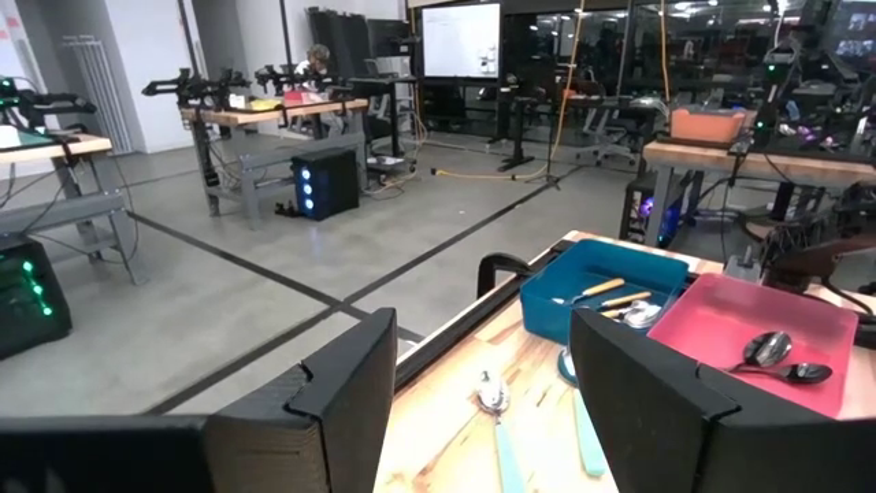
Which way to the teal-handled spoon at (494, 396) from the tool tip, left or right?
Relative to the end effector, the teal-handled spoon at (494, 396) falls on the right.
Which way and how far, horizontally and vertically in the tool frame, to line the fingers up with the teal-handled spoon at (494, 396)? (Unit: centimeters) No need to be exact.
The sideways and vertical offset from the gripper's axis to the teal-handled spoon at (494, 396) is 5 cm to the right and 28 cm down.
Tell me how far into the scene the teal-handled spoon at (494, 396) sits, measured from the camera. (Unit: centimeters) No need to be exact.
Looking through the camera, the teal-handled spoon at (494, 396) is about 51 cm away.
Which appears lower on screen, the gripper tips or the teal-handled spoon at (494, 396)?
The teal-handled spoon at (494, 396) is lower in the picture.
